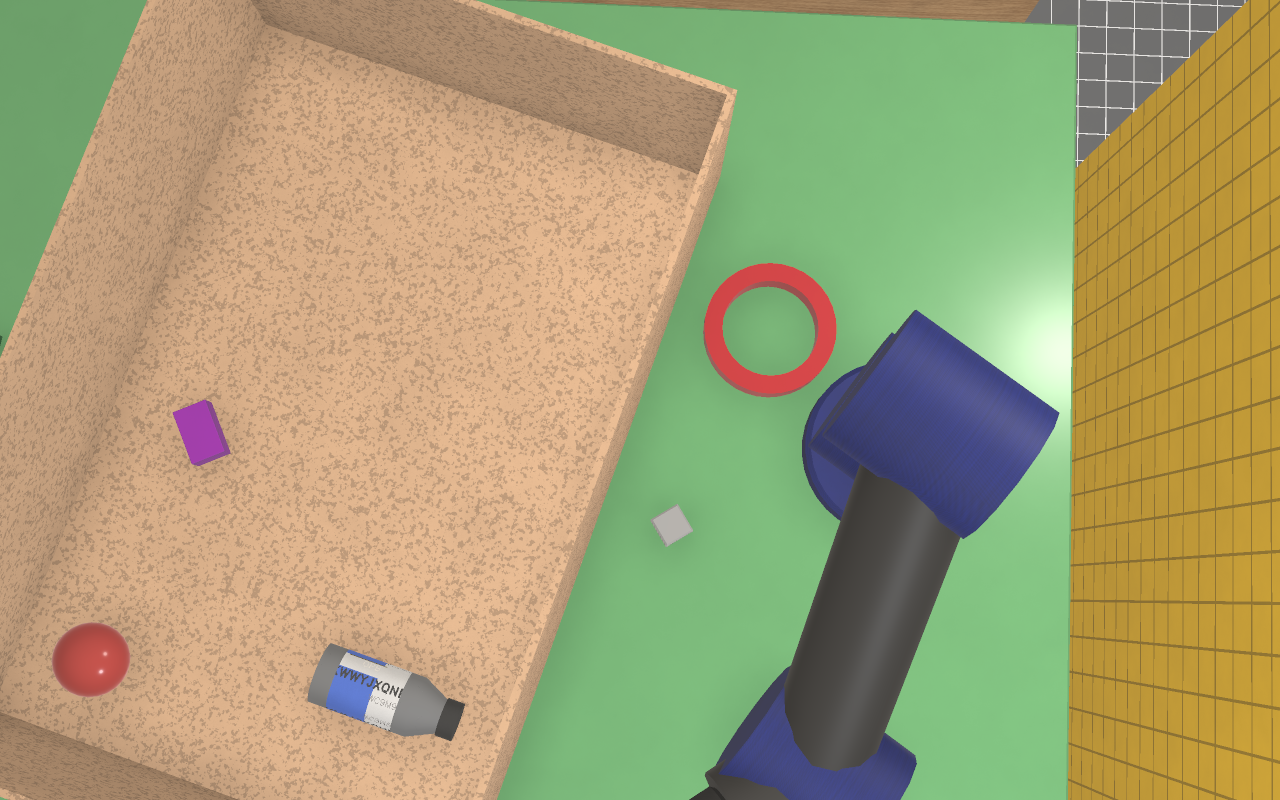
Point (x=216, y=177) from point (x=935, y=415), distance? Give it in centimeters. Don't use digits.
sixty-four centimetres

How far does the camera sit from point (x=706, y=147)? Give it in centimeters. Don't use digits.
one hundred twenty centimetres

Judging from the image, how far is the bottle @ (x=382, y=695) from the ball @ (x=91, y=659)? Give it in centimeters. Don't use digits.
twenty-two centimetres

What's the as-the-crow-flies distance from the block @ (x=201, y=432) to point (x=130, y=669)? Give it in centimeters. Don't use digits.
nineteen centimetres

camera to the bottle @ (x=382, y=695) distance pls
Give it in centimeters. Don't use digits.
one hundred eighteen centimetres

